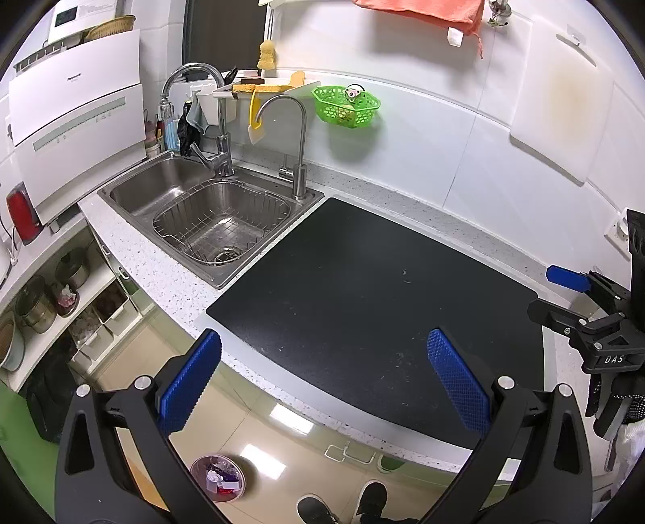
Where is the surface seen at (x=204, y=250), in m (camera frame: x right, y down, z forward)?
(-0.351, -0.032, 0.688)

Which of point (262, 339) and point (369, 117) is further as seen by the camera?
point (369, 117)

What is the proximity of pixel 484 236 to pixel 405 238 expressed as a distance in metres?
0.226

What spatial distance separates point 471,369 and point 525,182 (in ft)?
1.950

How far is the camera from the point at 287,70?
0.537 meters

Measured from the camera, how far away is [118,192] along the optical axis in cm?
67.6

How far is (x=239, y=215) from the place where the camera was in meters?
0.741

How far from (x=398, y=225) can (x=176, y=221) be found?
2.014ft

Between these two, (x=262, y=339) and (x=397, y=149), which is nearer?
(x=262, y=339)

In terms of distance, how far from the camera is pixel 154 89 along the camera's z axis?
734mm

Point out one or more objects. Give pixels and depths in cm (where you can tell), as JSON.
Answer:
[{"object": "small trash bin", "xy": [217, 478]}, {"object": "black mat", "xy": [363, 290], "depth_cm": 44.5}, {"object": "sink", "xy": [210, 218], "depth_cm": 72.4}]

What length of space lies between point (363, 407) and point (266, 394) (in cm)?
13.4

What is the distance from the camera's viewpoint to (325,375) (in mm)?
325

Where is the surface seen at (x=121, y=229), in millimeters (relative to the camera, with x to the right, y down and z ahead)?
(-519, -80, 488)

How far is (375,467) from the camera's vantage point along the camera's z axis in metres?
0.785

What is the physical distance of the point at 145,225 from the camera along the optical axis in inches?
20.26

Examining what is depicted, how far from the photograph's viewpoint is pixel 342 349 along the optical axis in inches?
14.05

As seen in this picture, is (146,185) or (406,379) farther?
(146,185)
